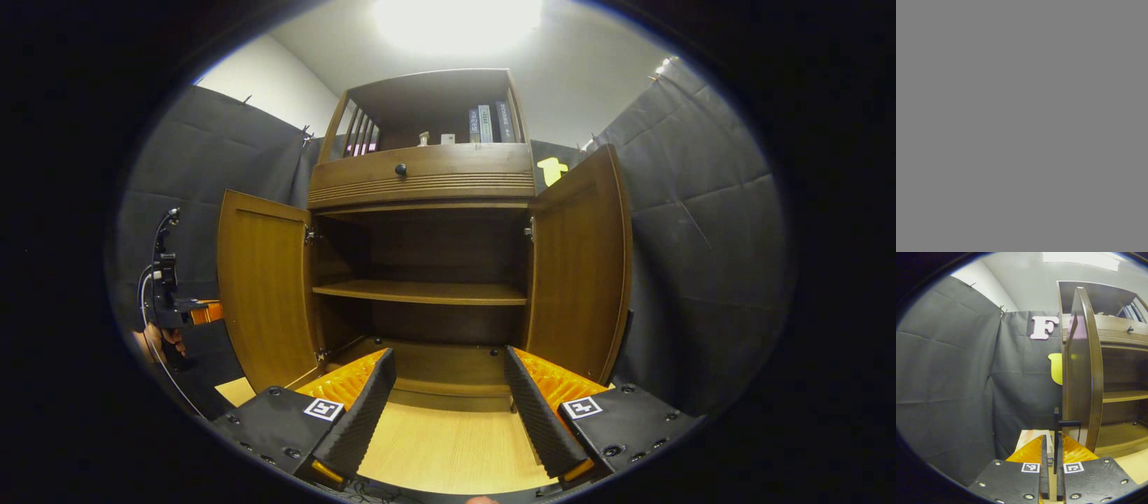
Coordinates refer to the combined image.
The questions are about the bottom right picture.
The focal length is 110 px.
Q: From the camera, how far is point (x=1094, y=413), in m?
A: 0.102
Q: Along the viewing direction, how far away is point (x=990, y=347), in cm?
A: 101.5
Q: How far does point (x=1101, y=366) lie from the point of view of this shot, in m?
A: 0.104
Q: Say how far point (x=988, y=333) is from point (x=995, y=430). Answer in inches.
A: 40.5
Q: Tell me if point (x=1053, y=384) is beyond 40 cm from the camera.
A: yes
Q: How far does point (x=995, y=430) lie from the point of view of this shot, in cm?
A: 93.6
